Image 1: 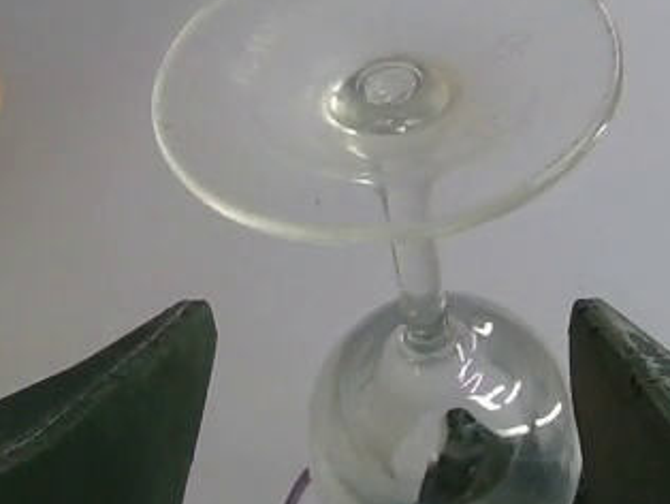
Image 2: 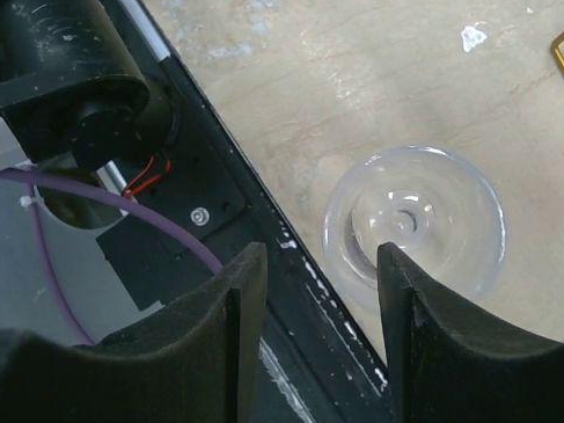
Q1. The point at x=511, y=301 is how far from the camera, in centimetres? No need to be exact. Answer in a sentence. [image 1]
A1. Its depth is about 73 centimeters.

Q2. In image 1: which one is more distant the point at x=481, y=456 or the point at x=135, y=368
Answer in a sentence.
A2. The point at x=481, y=456 is deeper.

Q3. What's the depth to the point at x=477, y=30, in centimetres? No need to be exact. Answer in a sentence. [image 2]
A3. It's about 30 centimeters away.

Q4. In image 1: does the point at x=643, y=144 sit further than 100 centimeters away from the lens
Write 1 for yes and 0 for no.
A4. 0

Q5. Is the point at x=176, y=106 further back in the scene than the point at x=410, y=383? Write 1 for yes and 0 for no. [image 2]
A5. 1

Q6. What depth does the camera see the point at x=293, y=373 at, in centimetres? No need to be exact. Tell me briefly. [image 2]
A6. Somewhere near 33 centimeters.

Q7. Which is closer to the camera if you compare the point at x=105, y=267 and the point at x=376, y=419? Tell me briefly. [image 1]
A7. The point at x=376, y=419, I think.

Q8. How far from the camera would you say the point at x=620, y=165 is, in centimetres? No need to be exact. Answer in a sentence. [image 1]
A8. I'd say 71 centimeters.

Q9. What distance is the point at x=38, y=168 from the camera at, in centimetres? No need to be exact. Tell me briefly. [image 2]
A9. Depth: 27 centimeters.

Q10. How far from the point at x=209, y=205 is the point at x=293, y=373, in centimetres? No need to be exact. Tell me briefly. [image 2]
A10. About 14 centimeters apart.

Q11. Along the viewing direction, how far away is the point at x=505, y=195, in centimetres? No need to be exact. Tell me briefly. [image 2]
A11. Close to 30 centimeters.

